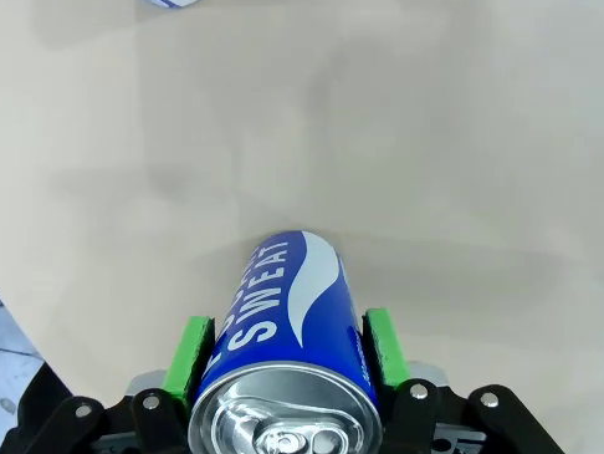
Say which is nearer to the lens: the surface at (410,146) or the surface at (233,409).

the surface at (233,409)

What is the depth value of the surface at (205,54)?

approximately 215 mm

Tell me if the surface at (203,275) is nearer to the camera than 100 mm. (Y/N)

N

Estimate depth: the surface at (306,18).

approximately 207 mm

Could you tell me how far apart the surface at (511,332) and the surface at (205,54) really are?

approximately 225 mm

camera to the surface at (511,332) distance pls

approximately 233 mm

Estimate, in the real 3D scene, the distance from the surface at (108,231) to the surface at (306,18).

approximately 159 mm

